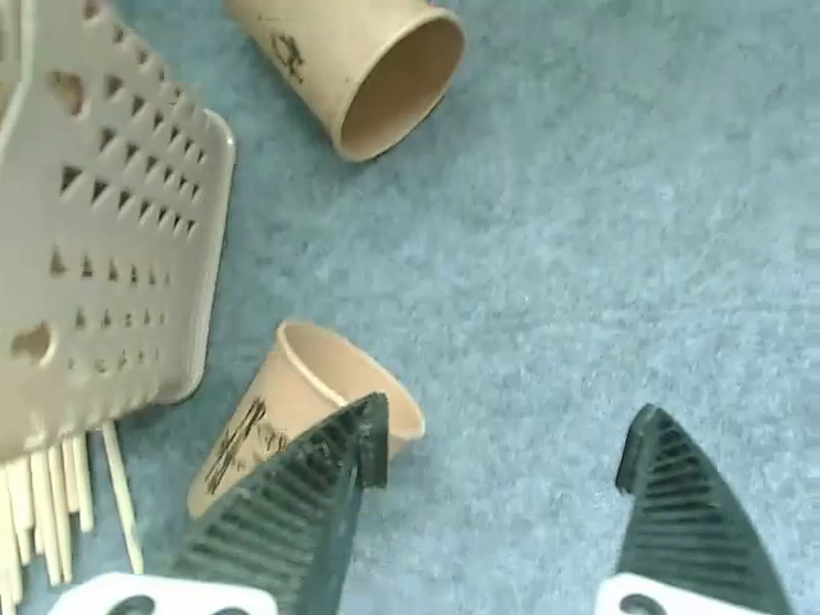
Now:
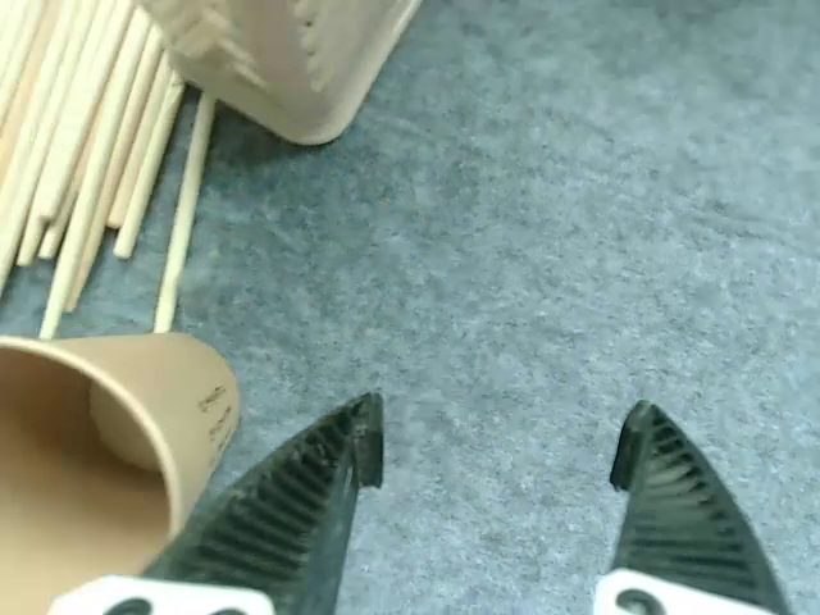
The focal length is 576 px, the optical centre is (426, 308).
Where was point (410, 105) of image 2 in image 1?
[241, 335]
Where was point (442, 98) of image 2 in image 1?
[263, 320]
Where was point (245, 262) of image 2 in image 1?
[172, 497]
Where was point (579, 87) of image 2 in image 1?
[358, 270]
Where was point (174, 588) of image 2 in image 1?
on the gripper
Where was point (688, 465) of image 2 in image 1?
on the gripper
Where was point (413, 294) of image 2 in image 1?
hidden
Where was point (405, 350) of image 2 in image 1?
hidden
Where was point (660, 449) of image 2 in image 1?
on the gripper
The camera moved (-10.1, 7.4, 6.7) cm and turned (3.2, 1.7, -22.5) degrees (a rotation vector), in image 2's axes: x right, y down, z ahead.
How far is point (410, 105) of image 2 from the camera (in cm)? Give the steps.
Match in image 1: (241, 335)
Lens distortion: small
With the camera's turn undone = (241, 335) rotated by (-3.2, -1.7, 22.5) degrees = (220, 290)
Shift in x = 220 − 410 = -190 px
Pixels from centre = 220 − 426 = -206 px
Depth = (focal length × move right − pixels from centre × move ahead) ÷ shift = (576 × (-10.1) − (-206) × 6.7) ÷ (-190) = (-5817.6 − (-1380.2)) ÷ (-190) = -4437.4 ÷ (-190) = 23.4 cm
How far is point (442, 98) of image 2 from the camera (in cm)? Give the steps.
Match in image 1: (263, 320)
Lens distortion: small
With the camera's turn undone = (263, 320) rotated by (-3.2, -1.7, 22.5) degrees = (247, 284)
Shift in x = 247 − 442 = -195 px
Pixels from centre = 247 − 426 = -179 px
Depth = (focal length × move right − pixels from centre × move ahead) ÷ shift = (576 × (-10.1) − (-179) × 6.7) ÷ (-195) = (-5817.6 − (-1199.3)) ÷ (-195) = -4618.3 ÷ (-195) = 23.7 cm
